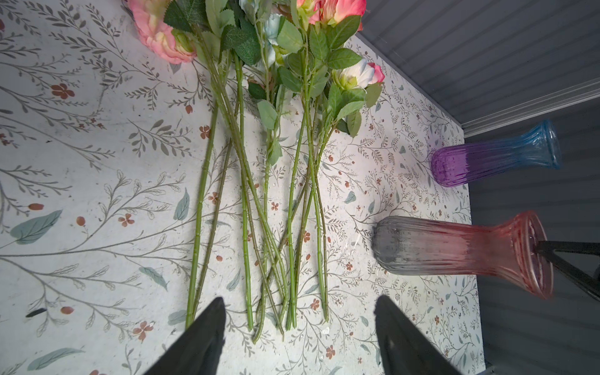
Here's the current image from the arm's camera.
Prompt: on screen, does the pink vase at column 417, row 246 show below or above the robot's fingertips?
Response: above

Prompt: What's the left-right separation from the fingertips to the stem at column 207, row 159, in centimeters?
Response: left 11.3 cm

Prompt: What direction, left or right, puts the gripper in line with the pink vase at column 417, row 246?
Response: right

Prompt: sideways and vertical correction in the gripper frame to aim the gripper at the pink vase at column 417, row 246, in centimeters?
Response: right 17.4 cm, down 12.2 cm

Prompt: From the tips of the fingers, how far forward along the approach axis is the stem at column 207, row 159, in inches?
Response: 7.4 in

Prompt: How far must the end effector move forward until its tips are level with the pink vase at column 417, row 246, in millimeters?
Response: 175 mm

